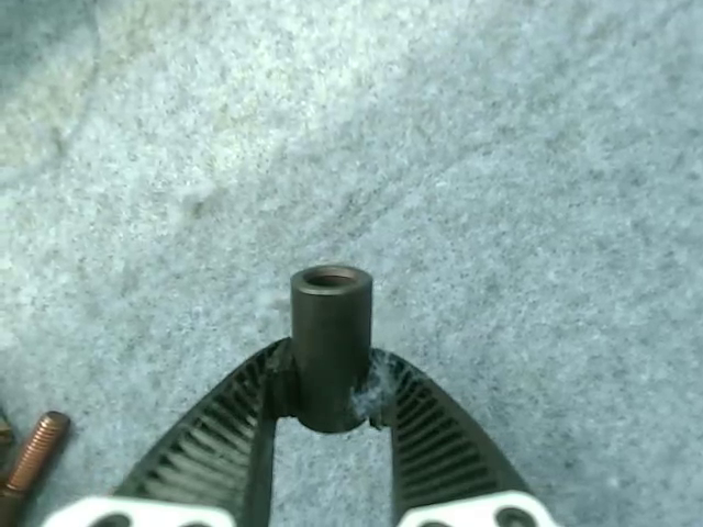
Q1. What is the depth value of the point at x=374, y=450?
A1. Close to 0.16 meters.

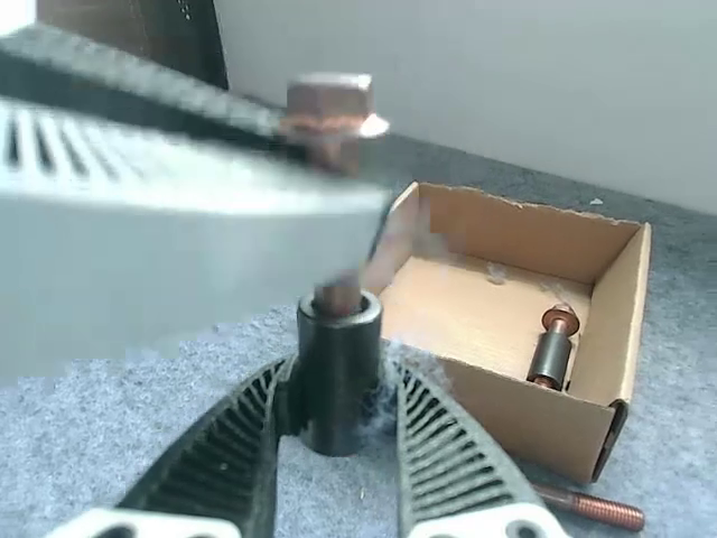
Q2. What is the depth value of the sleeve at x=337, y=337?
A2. Close to 0.10 meters.

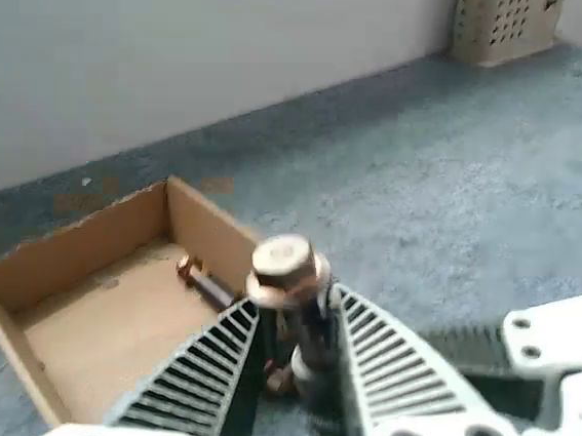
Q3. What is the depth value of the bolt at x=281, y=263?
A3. Close to 0.11 meters.

